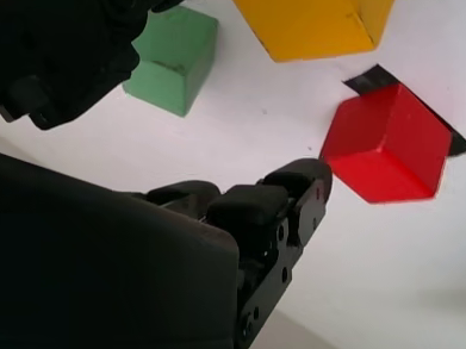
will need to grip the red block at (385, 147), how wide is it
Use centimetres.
7.6
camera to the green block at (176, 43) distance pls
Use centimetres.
27.9
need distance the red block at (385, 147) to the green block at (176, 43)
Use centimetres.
13.0
